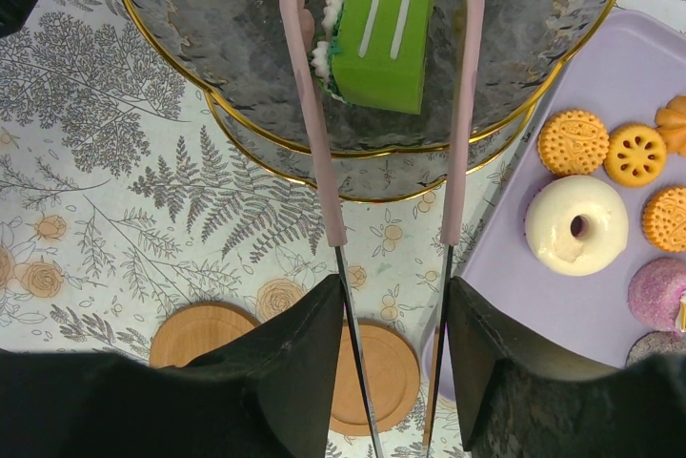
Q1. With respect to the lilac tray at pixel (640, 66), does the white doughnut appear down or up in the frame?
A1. Down

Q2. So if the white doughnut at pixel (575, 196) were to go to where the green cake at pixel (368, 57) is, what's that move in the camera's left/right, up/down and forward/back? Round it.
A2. 0.13 m left, 0.03 m up and 0.14 m back

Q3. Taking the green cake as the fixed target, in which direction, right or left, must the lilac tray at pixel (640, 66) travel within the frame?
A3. Left

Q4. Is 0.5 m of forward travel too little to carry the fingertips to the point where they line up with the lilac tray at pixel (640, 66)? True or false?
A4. False

